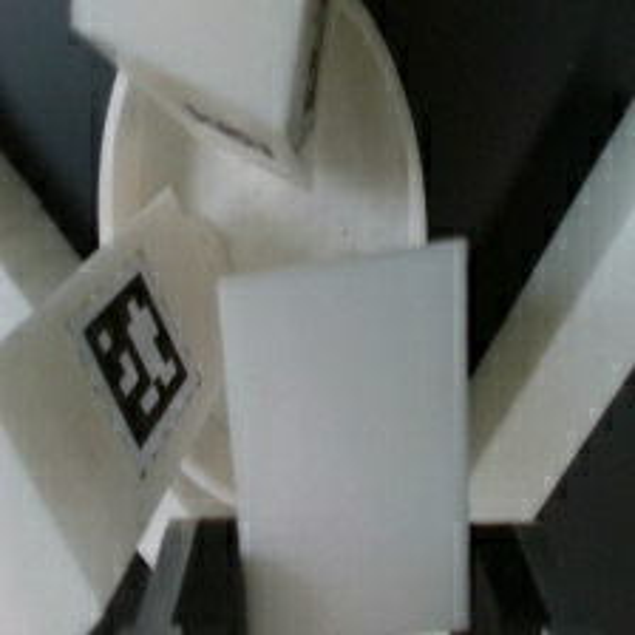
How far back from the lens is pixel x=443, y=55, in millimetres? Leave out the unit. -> 151
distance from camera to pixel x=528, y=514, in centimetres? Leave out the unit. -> 14.0
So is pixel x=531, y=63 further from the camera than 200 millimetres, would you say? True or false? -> false
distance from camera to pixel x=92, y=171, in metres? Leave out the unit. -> 0.173
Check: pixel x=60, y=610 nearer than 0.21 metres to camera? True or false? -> true
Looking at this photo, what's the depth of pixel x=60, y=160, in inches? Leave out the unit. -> 6.8
